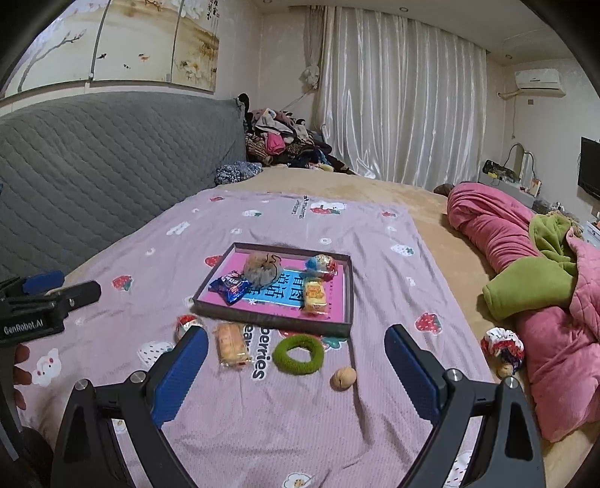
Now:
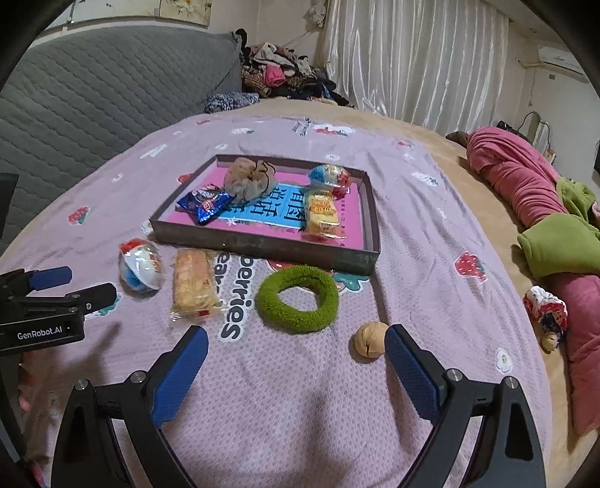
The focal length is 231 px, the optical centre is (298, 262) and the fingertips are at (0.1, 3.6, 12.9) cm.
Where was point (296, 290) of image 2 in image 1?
[298, 349]
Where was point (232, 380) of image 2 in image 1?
[260, 401]
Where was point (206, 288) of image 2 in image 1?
[243, 349]
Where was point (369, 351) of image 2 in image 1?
[341, 384]
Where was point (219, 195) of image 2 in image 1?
[242, 281]
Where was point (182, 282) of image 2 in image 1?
[226, 345]
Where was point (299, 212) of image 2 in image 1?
[299, 294]
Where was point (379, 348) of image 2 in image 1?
[347, 382]
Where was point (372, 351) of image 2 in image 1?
[343, 384]
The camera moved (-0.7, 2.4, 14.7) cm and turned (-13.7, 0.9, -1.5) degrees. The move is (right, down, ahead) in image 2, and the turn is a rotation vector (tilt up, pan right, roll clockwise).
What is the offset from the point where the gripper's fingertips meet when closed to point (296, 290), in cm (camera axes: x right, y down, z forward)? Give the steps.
Match in image 1: (298, 349)
Lens distortion: small
Without the rotation = (298, 349) rotated by (13.7, -0.9, 1.5) degrees = (293, 290)
Disparity in x = 293 - 296 = -3 px, too small to triangulate
Depth ~ 24.2 cm
Right of the camera = (x - centre x) * depth / focal length = (296 - 298) * 24.2 / 231 = -0.2 cm
Down from the camera = (y - centre y) * depth / focal length = (290 - 262) * 24.2 / 231 = 2.9 cm
Offset = (right, down, depth) - fingertips = (-0.2, 2.9, 24.2) - (0.1, 3.6, 12.9) = (-0.3, -0.7, 11.3) cm
Between the fingers? no
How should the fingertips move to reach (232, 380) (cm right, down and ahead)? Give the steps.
Match in image 1: (260, 401)
Lens distortion: too large to triangulate
Depth ~ 16.2 cm
Right of the camera ~ -5.3 cm
Down from the camera ~ 9.4 cm
Offset = (right, down, depth) - fingertips = (-5.3, 9.4, 16.2) - (0.1, 3.6, 12.9) = (-5.4, 5.8, 3.3) cm
Between the fingers? no
